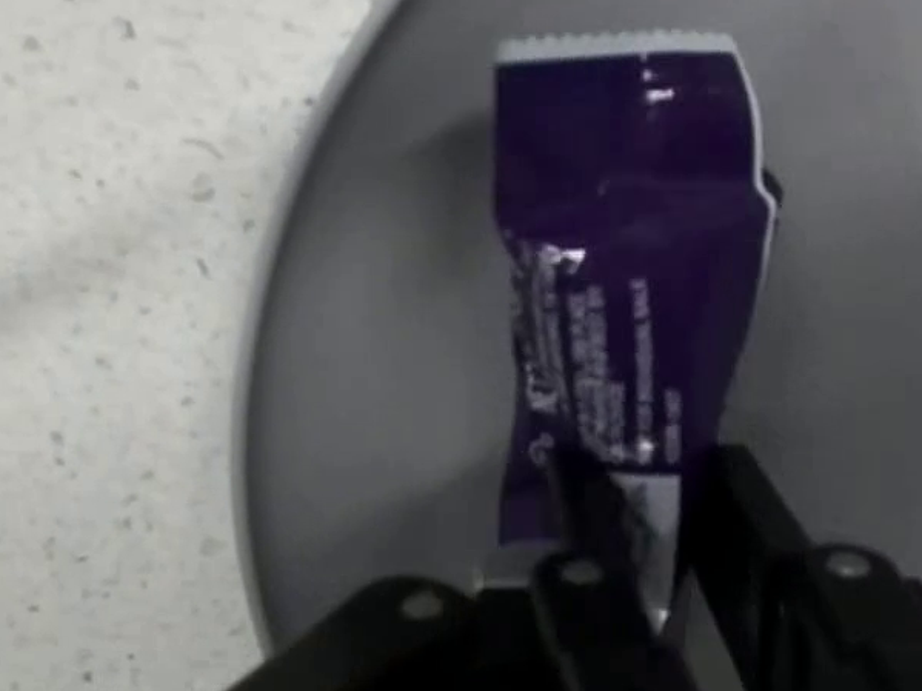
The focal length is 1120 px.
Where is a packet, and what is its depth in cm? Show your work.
Location: (631, 216)
Endpoints: (513, 329), (748, 329)
Apparent span = 748 - 513 = 235 px
Real span ~ 3.0 cm
Distance from the camera = focal length * real span / apparent span = 1120 * 3.0 / 235 = 14.3 cm
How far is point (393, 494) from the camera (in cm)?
19.5
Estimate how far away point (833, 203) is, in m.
0.172
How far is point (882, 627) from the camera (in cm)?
11.3
